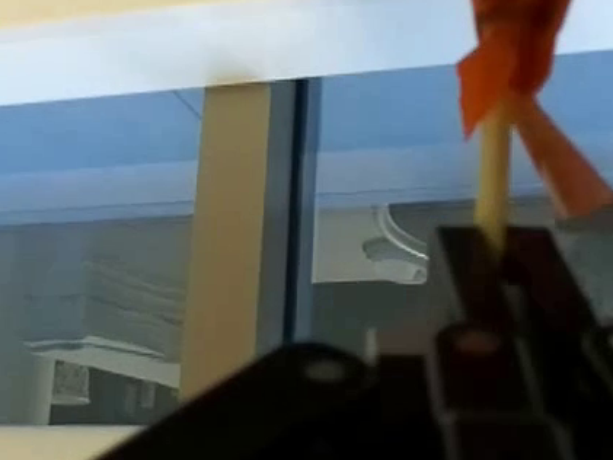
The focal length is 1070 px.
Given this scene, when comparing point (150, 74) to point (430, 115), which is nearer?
point (150, 74)

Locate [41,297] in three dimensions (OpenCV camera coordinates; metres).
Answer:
(-0.267, 0.068, 1.077)

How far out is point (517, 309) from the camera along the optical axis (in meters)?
0.143

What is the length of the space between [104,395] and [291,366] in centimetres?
93.0

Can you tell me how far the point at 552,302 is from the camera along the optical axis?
143mm

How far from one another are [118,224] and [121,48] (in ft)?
1.425

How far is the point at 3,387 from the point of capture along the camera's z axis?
108.0cm

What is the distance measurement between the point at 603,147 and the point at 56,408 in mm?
599

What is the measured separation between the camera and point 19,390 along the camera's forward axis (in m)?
1.073

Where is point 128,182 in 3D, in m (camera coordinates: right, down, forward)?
(-0.139, -0.037, 0.834)

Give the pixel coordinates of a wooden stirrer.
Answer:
[494,166]

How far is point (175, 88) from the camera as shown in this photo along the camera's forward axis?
0.664 metres

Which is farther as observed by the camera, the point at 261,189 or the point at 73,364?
the point at 73,364

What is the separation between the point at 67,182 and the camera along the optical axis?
842mm

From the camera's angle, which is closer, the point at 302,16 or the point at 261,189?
the point at 302,16

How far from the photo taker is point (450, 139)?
0.742m

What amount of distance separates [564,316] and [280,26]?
0.452m

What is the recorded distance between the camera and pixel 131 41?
1.956 ft
